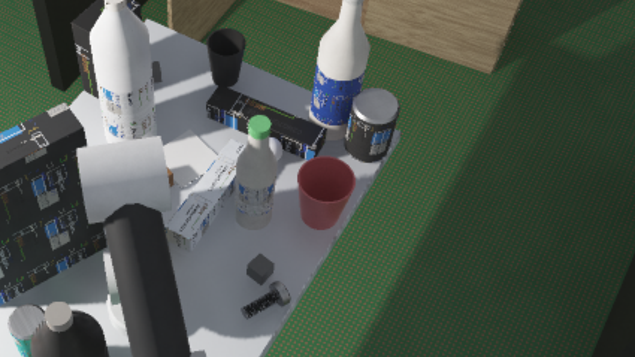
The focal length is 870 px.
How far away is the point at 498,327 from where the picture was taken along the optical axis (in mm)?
2308

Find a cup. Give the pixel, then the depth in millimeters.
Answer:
(226,47), 1531 millimeters

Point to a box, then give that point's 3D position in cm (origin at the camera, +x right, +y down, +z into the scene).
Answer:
(283, 123), at (-5.8, -9.1, 145.8)

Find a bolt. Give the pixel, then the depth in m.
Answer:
(268,300), 1.282 m

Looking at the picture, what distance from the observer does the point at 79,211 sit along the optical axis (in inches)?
47.88

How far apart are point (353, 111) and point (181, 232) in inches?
13.07

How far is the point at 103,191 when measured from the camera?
806mm

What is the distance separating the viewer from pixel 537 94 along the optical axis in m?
2.778

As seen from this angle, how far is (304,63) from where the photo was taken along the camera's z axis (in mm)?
2768

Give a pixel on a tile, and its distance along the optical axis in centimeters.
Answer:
(187, 159), 144.3 centimeters

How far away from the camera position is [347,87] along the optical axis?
139.0 centimetres

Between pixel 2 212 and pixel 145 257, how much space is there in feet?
1.231

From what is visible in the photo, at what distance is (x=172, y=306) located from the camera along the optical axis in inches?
32.91

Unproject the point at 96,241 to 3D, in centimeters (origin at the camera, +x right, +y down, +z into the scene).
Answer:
(-33.6, 9.5, 130.1)

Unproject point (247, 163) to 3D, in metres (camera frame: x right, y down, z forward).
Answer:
(-0.101, -0.021, 1.256)

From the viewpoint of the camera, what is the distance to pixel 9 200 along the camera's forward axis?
1096 millimetres
